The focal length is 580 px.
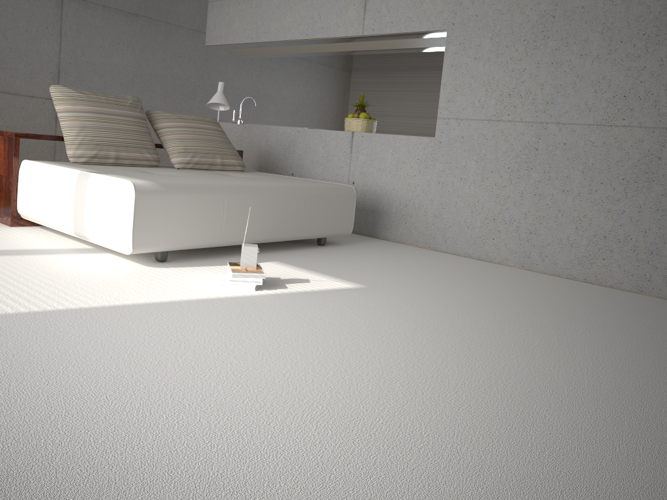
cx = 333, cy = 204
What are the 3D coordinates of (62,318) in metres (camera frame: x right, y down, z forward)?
(-1.15, 0.48, 2.43)

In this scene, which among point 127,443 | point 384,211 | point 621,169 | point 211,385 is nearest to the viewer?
point 127,443

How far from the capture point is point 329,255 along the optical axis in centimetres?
446

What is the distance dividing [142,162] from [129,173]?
0.85 metres

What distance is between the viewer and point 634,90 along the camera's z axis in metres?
4.14

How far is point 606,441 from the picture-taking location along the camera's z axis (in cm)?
178

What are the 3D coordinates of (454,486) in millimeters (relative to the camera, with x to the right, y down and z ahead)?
(306, 714, 1457)

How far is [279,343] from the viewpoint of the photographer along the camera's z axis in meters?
2.38

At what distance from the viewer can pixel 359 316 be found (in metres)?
2.88

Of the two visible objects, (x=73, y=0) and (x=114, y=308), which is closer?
(x=114, y=308)

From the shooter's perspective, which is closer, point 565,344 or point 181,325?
point 181,325

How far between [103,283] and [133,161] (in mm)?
1885

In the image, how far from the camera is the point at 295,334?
8.24 ft

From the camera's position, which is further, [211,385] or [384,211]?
[384,211]

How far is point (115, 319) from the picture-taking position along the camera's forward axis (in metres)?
2.48

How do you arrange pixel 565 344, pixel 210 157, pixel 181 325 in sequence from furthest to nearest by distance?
pixel 210 157, pixel 565 344, pixel 181 325

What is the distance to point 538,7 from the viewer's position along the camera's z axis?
458 cm

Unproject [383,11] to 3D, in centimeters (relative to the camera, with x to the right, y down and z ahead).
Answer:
(48, -185, 553)

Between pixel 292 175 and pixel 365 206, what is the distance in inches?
41.7

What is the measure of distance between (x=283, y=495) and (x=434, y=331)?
153cm

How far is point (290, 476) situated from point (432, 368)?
3.20 ft

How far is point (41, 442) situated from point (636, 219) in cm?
399

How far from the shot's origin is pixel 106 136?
4552 millimetres
